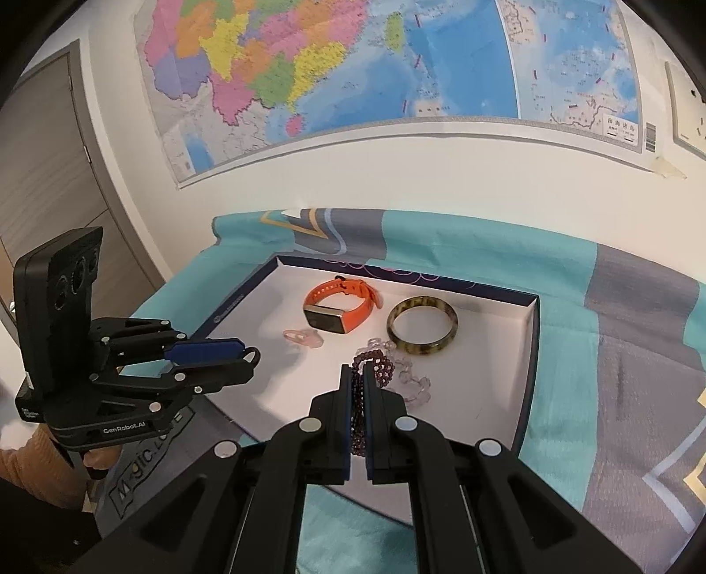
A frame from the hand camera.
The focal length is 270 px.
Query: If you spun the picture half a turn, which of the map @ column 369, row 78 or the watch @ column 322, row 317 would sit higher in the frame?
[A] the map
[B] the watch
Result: B
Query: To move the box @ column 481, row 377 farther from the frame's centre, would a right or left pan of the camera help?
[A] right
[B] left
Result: B
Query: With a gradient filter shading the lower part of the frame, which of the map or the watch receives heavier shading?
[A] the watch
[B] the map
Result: A
